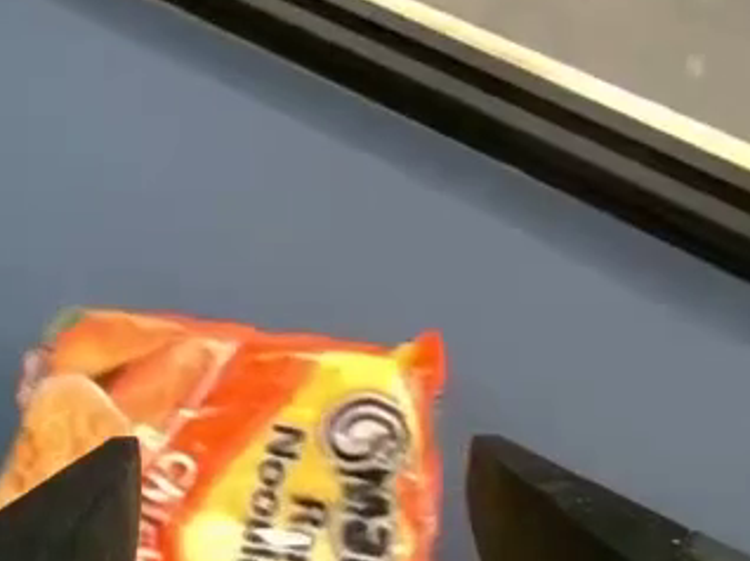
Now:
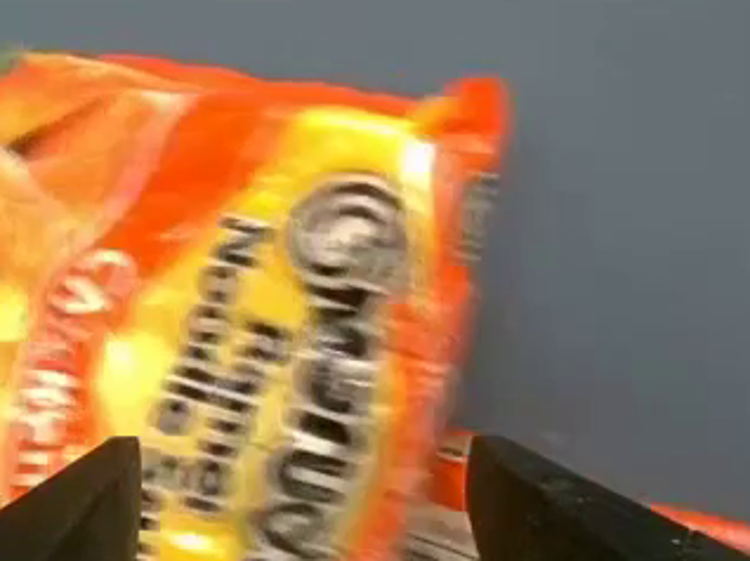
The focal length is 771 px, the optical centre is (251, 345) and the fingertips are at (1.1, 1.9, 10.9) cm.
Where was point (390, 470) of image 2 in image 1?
out of view
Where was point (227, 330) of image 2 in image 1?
[279, 506]
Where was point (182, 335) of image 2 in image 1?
[249, 511]
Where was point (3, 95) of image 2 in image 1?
[76, 342]
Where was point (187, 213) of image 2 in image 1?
[242, 423]
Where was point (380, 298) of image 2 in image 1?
[391, 474]
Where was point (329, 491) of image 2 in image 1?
out of view
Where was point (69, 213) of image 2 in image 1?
[146, 426]
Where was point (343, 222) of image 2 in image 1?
[361, 425]
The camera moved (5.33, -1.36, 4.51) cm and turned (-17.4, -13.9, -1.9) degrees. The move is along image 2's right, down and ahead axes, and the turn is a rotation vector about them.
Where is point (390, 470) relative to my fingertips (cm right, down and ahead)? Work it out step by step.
Same point in image 1: out of view, so can't triangulate
Depth by eye ≈ 12.0 cm
Right of the camera = (x - centre x) * depth / focal length = (390 - 251) * 12.0 / 771 = 2.2 cm
Down from the camera = (y - centre y) * depth / focal length = (470 - 345) * 12.0 / 771 = 1.9 cm
From the fingertips = (right, down, depth) - fingertips = (2.2, 1.9, 12.0) - (1.1, 1.9, 10.9) = (1.1, 0.0, 1.1) cm
Is that point where the fingertips would close? maybe
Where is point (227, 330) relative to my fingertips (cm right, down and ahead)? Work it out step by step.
Same point in image 1: (279, 506)
Lens distortion: small
Corrected for the turn = (279, 506) rotated by (17.4, 13.9, 1.9) degrees = (469, 274)
Disparity in x = 469 - 227 = 242 px
Pixels from centre = 469 - 251 = 218 px
Depth = (focal length * move right - pixels from centre * move ahead) / disparity = (771 * 5.33 - 218 * 4.51) / 242 = (4109.43 - 983.18) / 242 = 3126.25 / 242 = 12.9 cm
Right of the camera = (x - centre x) * depth / focal length = (227 - 251) * 12.9 / 771 = -0.4 cm
Down from the camera = (y - centre y) * depth / focal length = (330 - 345) * 12.9 / 771 = -0.3 cm
From the fingertips = (right, down, depth) - fingertips = (-0.4, -0.3, 12.9) - (1.1, 1.9, 10.9) = (-1.5, -2.2, 2.0) cm
Is that point where the fingertips would close? no
